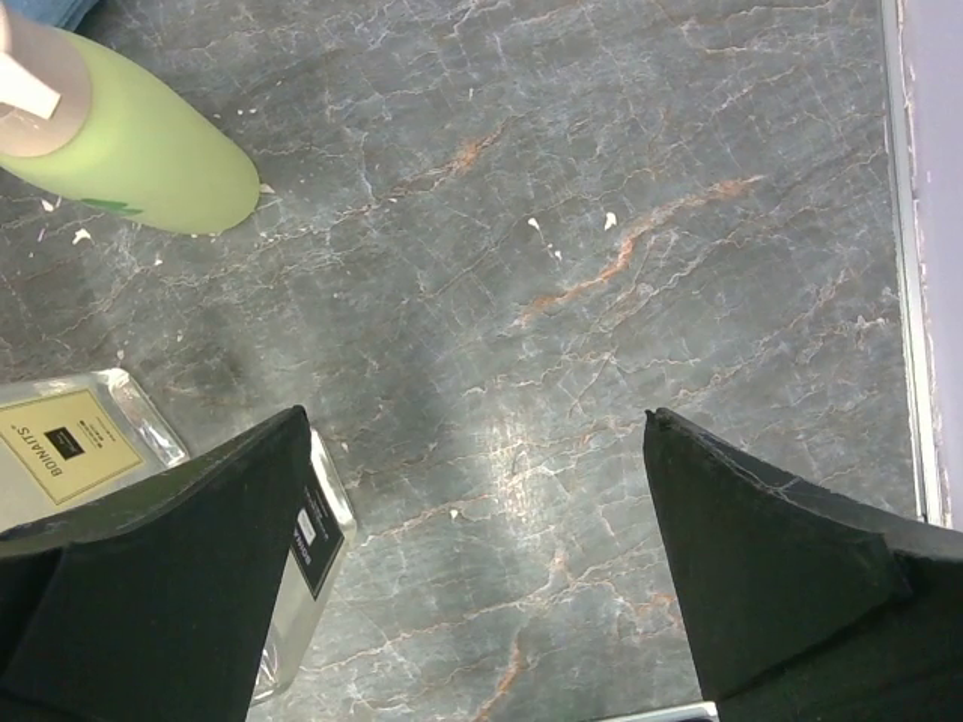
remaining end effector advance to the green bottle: 0.115 m
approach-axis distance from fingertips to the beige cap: 0.101 m
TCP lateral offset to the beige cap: left: 0.133 m
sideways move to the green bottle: left: 0.136 m
